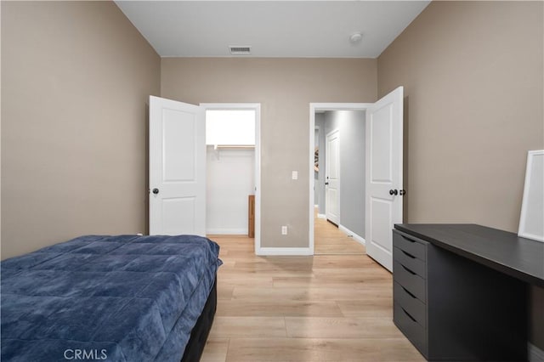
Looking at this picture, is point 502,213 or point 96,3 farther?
point 96,3

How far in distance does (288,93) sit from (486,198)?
8.16 feet

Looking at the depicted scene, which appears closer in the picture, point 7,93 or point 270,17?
point 7,93

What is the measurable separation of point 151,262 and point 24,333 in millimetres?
539

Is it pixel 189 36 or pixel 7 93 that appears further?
pixel 189 36

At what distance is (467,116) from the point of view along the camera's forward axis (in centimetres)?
180

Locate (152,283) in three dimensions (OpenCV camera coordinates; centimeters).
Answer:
(-49, 42, 94)

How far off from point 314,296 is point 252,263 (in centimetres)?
102

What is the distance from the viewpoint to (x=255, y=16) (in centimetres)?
239

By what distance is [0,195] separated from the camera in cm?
128

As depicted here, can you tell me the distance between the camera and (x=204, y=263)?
54.2 inches

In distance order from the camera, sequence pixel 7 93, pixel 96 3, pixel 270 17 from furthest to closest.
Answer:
pixel 270 17, pixel 96 3, pixel 7 93

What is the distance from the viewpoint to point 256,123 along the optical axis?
128 inches

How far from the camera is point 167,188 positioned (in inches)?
109

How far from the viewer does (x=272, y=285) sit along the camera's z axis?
2.32 metres

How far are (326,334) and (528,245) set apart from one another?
1.28 m

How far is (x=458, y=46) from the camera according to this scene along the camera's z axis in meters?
1.88

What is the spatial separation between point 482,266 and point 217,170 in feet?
12.7

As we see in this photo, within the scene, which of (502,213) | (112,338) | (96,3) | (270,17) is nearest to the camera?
(112,338)

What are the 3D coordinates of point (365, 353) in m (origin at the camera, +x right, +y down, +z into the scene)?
(0.58, 1.08, 1.43)

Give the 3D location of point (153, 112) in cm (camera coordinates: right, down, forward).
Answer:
(-140, -81, 269)

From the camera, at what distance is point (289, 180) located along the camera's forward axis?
3.27 metres

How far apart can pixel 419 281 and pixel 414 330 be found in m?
0.34
